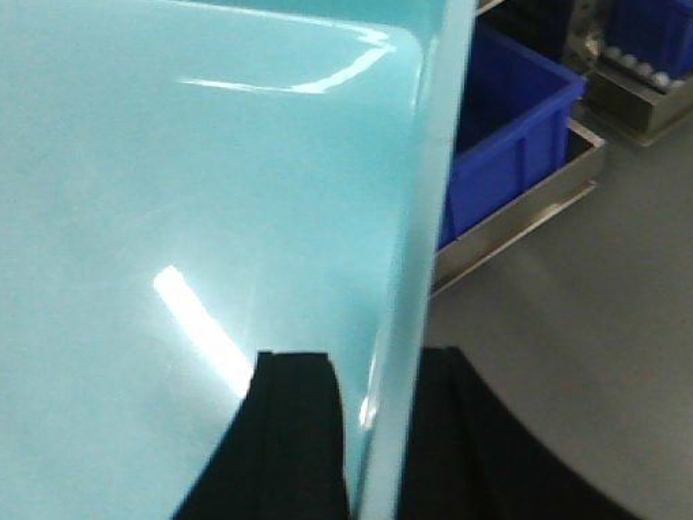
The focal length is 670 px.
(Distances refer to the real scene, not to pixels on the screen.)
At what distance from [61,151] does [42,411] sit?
7.4cm

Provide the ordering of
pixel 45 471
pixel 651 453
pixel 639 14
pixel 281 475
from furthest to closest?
pixel 639 14 > pixel 651 453 > pixel 45 471 > pixel 281 475

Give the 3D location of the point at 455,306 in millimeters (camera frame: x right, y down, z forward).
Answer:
(200, 86, 1246)

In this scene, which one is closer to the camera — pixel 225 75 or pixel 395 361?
pixel 395 361

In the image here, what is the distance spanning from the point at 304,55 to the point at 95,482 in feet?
0.44

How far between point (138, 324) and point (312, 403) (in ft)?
0.33

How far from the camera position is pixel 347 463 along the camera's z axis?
102mm

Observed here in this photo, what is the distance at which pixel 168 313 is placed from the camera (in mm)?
184

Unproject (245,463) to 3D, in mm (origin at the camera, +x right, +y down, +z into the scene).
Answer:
(-12, 25, 85)

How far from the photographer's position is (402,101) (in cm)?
20.6

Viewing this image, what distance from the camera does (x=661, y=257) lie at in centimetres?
108.5

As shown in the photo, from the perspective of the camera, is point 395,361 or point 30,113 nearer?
point 395,361

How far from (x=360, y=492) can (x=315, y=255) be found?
0.11 metres

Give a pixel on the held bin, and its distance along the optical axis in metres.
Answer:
[124,183], 0.195 metres

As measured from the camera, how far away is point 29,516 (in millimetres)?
170

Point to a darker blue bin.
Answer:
[511,130]

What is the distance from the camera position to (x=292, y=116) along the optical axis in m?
0.20

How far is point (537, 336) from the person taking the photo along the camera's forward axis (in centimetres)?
104.2

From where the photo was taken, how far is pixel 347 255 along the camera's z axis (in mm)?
191
